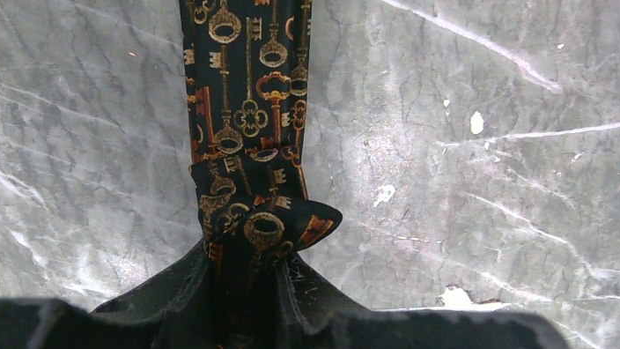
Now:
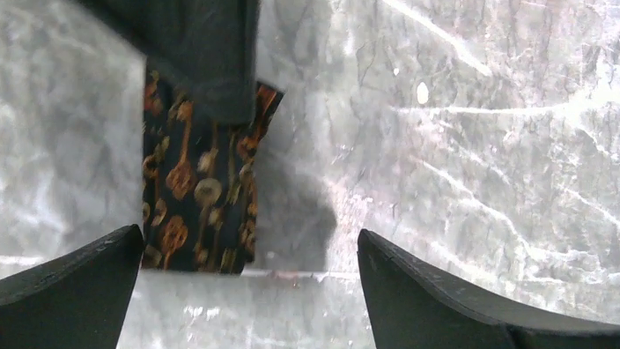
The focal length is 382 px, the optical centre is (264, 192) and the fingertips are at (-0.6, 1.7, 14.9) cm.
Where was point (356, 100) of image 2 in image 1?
[399, 140]
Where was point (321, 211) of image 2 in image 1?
[363, 255]
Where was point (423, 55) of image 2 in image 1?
[479, 80]
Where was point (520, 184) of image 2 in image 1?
[587, 206]
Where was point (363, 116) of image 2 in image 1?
[408, 156]
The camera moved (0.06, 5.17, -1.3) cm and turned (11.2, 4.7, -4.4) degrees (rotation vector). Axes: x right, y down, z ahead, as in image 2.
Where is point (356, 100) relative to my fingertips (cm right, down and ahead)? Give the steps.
In image 1: (399, 140)
Lens distortion: small
Corrected for the turn = (399, 140) rotated by (-11.2, -4.7, 4.4) degrees = (365, 224)
Disparity in y = 224 − 100 = 124 px
Pixels from centre = 224 − 192 = 32 px
Depth = (focal length × move down − pixels from centre × move ahead) ÷ disparity = (382 × 5.17 − 32 × (-1.3)) ÷ 124 = (1974.94 − (-41.6)) ÷ 124 = 2016.54 ÷ 124 = 16.3 cm
Right of the camera = (x − centre x) × depth ÷ focal length = (356 − 264) × 16.3 ÷ 382 = 3.9 cm
Down from the camera = (y − centre y) × depth ÷ focal length = (100 − 192) × 16.3 ÷ 382 = -3.9 cm
Offset = (right, down, depth) − fingertips = (3.9, -3.9, 16.3) − (-0.6, 1.7, 14.9) = (4.5, -5.6, 1.4) cm
Would the fingertips close on that exact spot? no
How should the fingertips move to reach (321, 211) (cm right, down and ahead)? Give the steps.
In image 1: (363, 255)
Lens distortion: small
Corrected for the turn = (363, 255) rotated by (-11.2, -4.7, 4.4) degrees = (326, 340)
Disparity in y = 340 − 211 = 129 px
Pixels from centre = 340 − 192 = 148 px
Depth = (focal length × move down − pixels from centre × move ahead) ÷ disparity = (382 × 5.17 − 148 × (-1.3)) ÷ 129 = (1974.94 − (-192.4)) ÷ 129 = 2167.34 ÷ 129 = 16.8 cm
Right of the camera = (x − centre x) × depth ÷ focal length = (321 − 264) × 16.8 ÷ 382 = 2.5 cm
Down from the camera = (y − centre y) × depth ÷ focal length = (211 − 192) × 16.8 ÷ 382 = 0.8 cm
Offset = (right, down, depth) − fingertips = (2.5, 0.8, 16.8) − (-0.6, 1.7, 14.9) = (3.1, -0.9, 1.9) cm
Would the fingertips close on that exact spot? no
